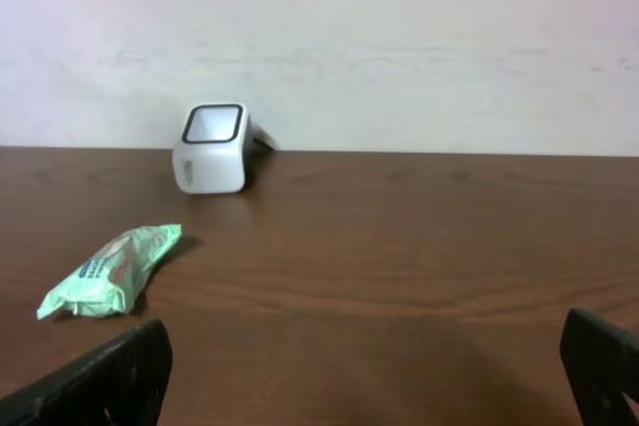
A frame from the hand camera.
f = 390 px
Counting items across the picture from one side, which side, left or right, should you count from for the white barcode scanner at (213,148) to be counted before the green packet at (97,294)?
1) right
2) left
=> 1) right
If the items were listed from top to bottom as they appear in the image, would the white barcode scanner at (213,148) come before the green packet at (97,294)?
1) no
2) yes
=> 2) yes
After swapping the white barcode scanner at (213,148) with the green packet at (97,294), is the green packet at (97,294) on the right or left side of the white barcode scanner at (213,148), as seen by the camera?
1) right
2) left
=> 1) right
If this photo were rotated 180 degrees, which would then sit nearer the top edge, the white barcode scanner at (213,148) or the green packet at (97,294)?
1) the white barcode scanner
2) the green packet
=> 2) the green packet
A time-of-flight sensor at the camera times light round trips. Which gives the shorter round trip: the white barcode scanner at (213,148) or the green packet at (97,294)?
1) the green packet
2) the white barcode scanner
=> 1) the green packet
